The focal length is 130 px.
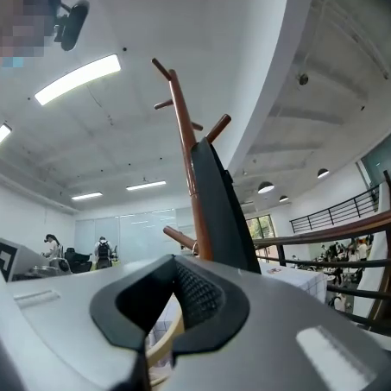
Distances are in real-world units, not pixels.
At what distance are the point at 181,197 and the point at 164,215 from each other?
2.941 ft

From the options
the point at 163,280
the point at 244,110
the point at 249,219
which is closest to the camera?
the point at 163,280

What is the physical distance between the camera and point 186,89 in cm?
193.1

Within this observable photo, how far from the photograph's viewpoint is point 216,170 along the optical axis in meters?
0.187

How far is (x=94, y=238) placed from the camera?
12.504 feet

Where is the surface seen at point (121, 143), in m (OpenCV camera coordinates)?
(-1.811, -1.324, 2.755)

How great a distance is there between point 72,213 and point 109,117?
4.684 m

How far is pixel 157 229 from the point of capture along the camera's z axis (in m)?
4.183

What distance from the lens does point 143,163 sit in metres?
3.661

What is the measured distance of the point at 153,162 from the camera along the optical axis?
3.731m

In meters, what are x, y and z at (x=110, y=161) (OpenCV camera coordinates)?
(-2.453, -1.014, 3.196)

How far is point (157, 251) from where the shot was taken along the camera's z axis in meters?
3.903

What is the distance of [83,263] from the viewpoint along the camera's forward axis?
134.6 cm

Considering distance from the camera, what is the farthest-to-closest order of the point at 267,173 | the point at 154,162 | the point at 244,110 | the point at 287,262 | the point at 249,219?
the point at 249,219 > the point at 267,173 > the point at 154,162 > the point at 244,110 > the point at 287,262

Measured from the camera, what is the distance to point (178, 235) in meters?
0.225

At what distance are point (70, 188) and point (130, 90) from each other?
4687 mm

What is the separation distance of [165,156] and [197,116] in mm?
1506

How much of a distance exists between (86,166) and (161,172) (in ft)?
8.064

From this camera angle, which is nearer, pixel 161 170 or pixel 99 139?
pixel 99 139

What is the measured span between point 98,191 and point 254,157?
231.83 inches

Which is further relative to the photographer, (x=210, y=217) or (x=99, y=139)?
(x=99, y=139)

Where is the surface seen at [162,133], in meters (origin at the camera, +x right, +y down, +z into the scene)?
(-0.742, -1.473, 2.813)
